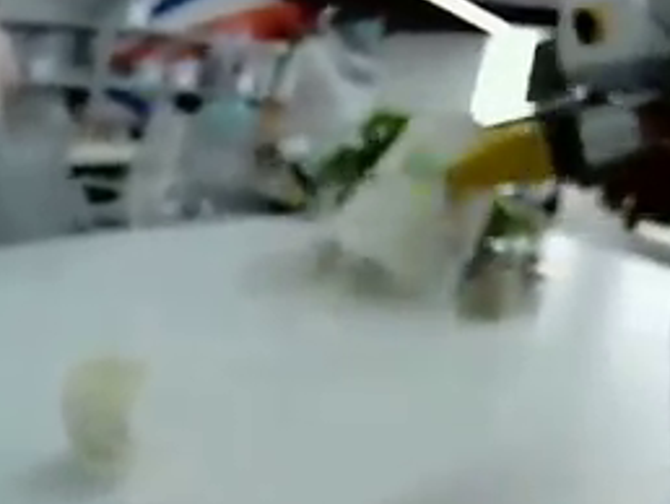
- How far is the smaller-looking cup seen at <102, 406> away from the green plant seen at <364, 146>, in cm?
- 64.6 centimetres
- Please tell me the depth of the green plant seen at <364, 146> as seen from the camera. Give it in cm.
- Close to 91.1 centimetres.
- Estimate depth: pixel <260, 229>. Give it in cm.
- Its depth is about 135.8 centimetres.
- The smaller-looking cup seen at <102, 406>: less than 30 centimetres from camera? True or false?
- false
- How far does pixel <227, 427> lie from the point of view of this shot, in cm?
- Estimated at 49.6 centimetres.
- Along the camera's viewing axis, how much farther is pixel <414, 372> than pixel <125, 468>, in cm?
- Just about 25.3 centimetres.
